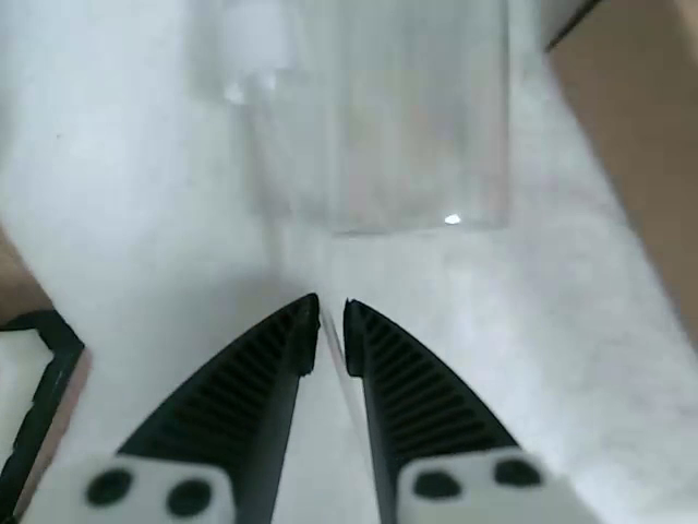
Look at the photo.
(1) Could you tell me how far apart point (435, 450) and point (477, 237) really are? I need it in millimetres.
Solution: 79 mm
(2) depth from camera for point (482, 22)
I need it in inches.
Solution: 6 in
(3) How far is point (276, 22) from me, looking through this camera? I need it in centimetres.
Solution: 15 cm
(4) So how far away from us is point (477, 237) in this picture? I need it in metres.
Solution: 0.15 m
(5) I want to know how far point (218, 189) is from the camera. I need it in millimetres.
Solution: 148 mm
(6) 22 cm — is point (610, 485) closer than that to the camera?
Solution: Yes
